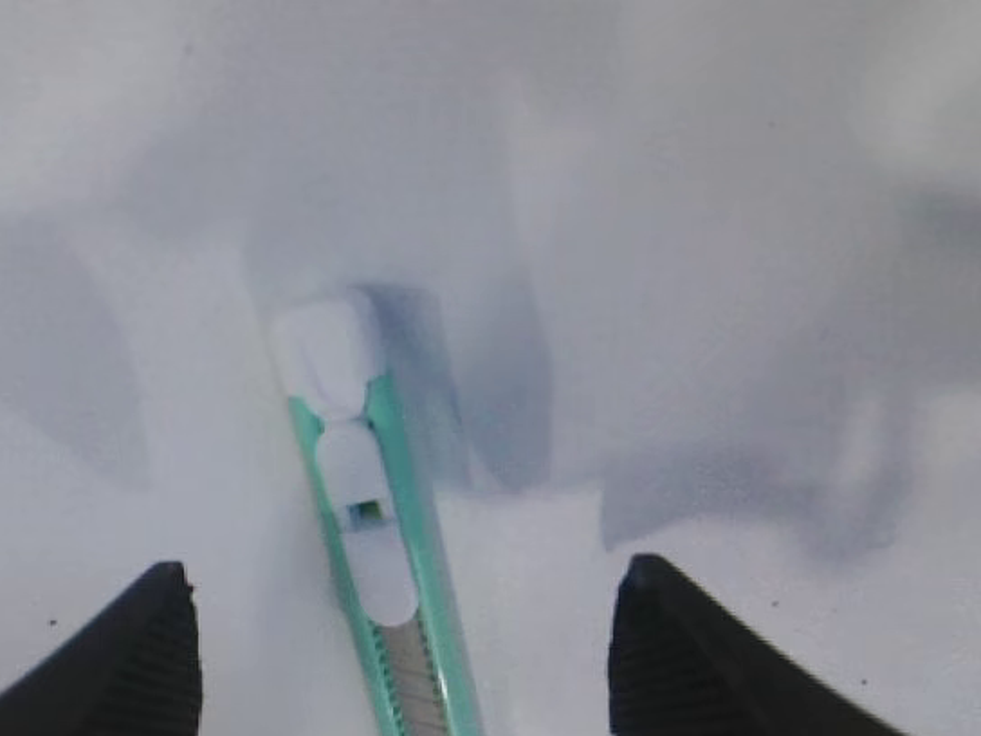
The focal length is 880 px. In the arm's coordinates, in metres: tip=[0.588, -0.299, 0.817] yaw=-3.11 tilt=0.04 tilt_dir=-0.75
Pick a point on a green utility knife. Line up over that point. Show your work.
Green utility knife: at (377, 518)
Spot straight below the gripper: (399, 547)
Error right in the picture ≈ -0.003 m
Error up in the picture ≈ 0.003 m
Picture right, in the arm's axes = (cos(yaw), sin(yaw)) = (cos(-3.11), sin(-3.11)) = (-1.000, -0.032)
Picture up, in the arm's axes = (-sin(yaw), cos(yaw)) = (0.032, -1.000)
Move = error right × picture right + error up × picture up = -0.003 × (-1.000, -0.032) + 0.003 × (0.032, -1.000) = (0.003, -0.003) m
New position = tip + move = (0.588, -0.299) + (0.003, -0.003) = (0.591, -0.302) m
Length of the move = √(0.003² + (-0.003)²) = 0.004 m
Already lined up (within 0.02 m)? 0.004 < 0.02, so yes
